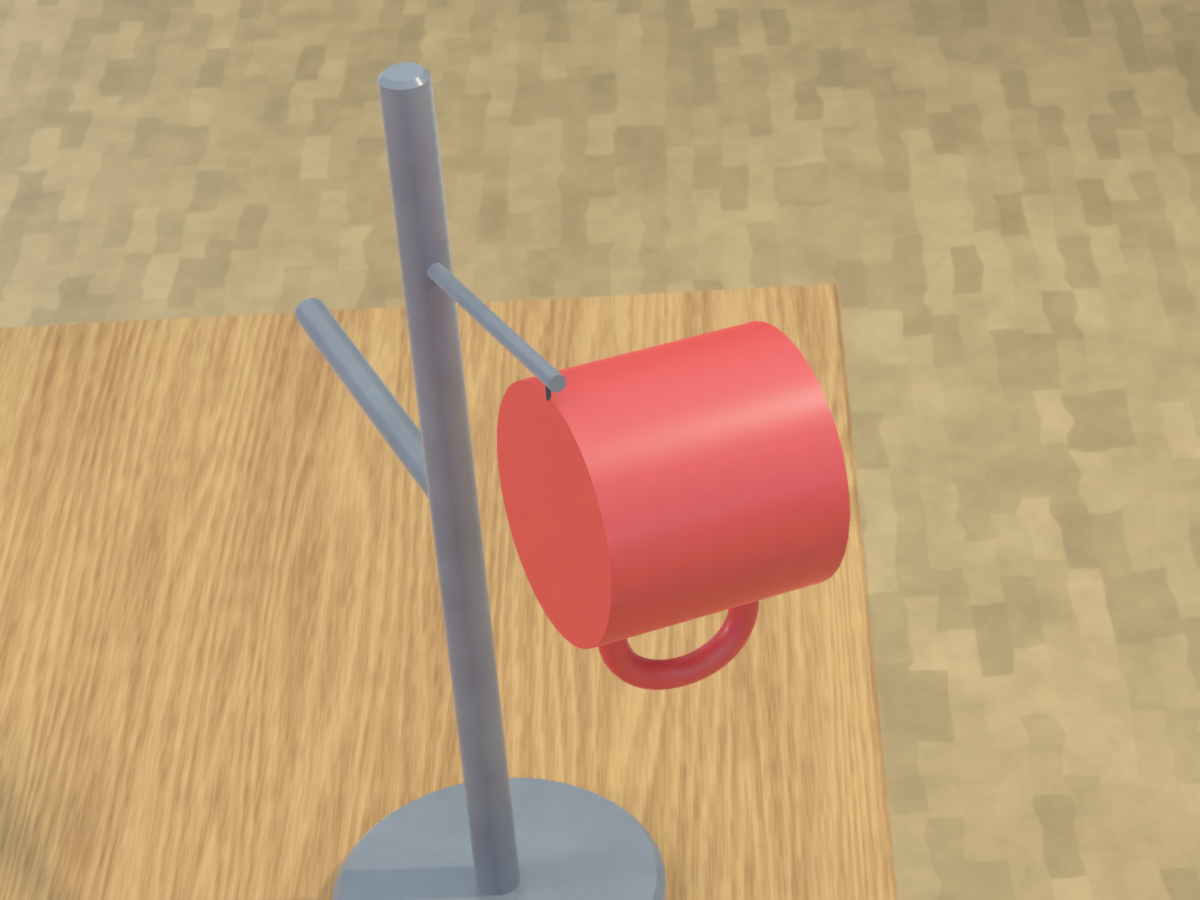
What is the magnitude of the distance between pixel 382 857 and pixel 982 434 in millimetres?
1615

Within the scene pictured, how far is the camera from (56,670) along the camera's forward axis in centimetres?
131.9

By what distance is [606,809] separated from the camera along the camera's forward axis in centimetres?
119.8

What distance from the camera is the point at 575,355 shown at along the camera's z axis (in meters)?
1.498

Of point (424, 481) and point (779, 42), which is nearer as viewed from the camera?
point (424, 481)

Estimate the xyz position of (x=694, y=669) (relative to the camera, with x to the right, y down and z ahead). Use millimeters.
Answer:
(31, 72, 1019)

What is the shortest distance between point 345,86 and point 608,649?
2.437 m

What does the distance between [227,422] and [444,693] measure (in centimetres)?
24.3

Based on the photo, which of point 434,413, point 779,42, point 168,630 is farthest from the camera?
point 779,42

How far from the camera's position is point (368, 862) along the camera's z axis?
1182 mm

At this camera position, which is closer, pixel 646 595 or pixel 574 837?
pixel 646 595

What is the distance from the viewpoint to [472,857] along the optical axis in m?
1.180

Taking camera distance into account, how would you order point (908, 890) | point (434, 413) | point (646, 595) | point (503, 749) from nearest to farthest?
point (646, 595), point (434, 413), point (503, 749), point (908, 890)

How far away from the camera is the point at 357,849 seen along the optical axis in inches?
46.78

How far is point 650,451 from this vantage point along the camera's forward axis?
93.5 cm

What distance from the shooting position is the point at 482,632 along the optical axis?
3.592ft

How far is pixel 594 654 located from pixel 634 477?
1.242 ft

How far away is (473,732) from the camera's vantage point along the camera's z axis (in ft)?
3.667

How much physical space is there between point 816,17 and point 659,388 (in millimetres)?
2538

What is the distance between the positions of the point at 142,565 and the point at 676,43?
210.8cm

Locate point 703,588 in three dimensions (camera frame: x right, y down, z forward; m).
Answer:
(0.032, 0.042, 0.953)

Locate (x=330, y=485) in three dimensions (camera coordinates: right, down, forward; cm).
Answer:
(-12.3, 1.6, 142.0)

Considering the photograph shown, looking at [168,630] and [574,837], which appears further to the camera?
[168,630]
